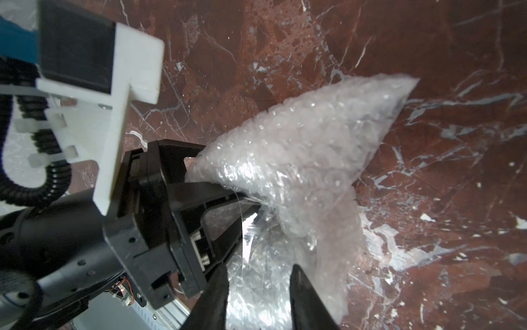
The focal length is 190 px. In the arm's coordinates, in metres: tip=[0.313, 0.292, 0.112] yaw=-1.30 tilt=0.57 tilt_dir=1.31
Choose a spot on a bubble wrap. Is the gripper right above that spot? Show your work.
Bubble wrap: at (295, 156)
Where the gripper would land: (308, 203)
Error right in the picture: about 0.015 m (as if seen from straight overhead; perspective puts the point's pixel left of the landing spot)
Error up in the picture: about 0.056 m
Picture right, in the arm's axes = (cos(yaw), sin(yaw)) = (cos(-1.30), sin(-1.30)) = (0.267, -0.964)
Picture up, in the arm's axes = (-sin(yaw), cos(yaw)) = (0.964, 0.267)
Move = error right * picture right + error up * picture up = 0.015 * (0.267, -0.964) + 0.056 * (0.964, 0.267) = (0.058, 0.000) m
Goal = tip + move = (0.313, 0.292) + (0.058, 0.000) = (0.371, 0.292) m
Length of the move = sqrt(0.058^2 + 0.000^2) = 0.058 m
Lined up (within 0.02 m)? 0.058 >= 0.02, so no
